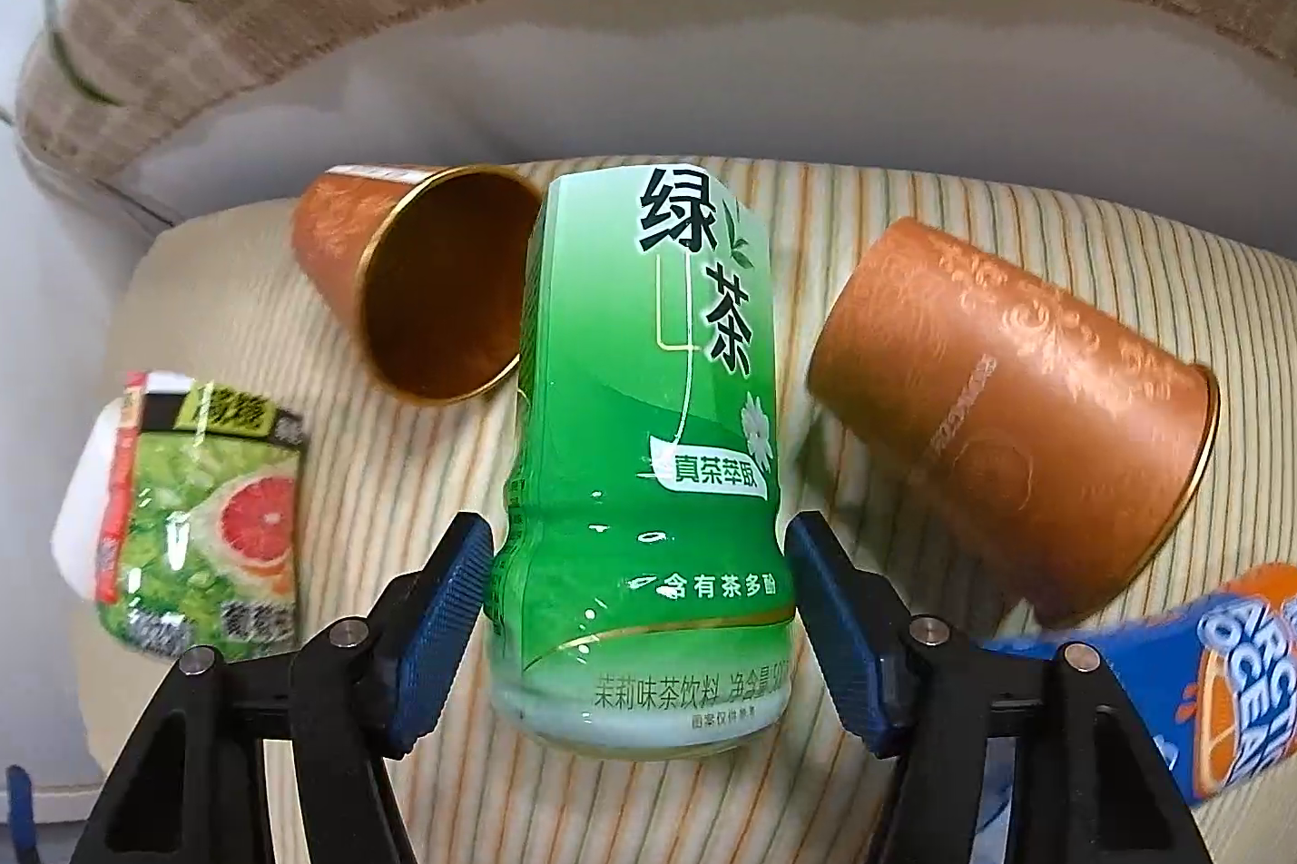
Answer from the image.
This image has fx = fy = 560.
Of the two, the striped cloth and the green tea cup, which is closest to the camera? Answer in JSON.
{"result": "green tea cup"}
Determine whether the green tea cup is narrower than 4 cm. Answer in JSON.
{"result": false}
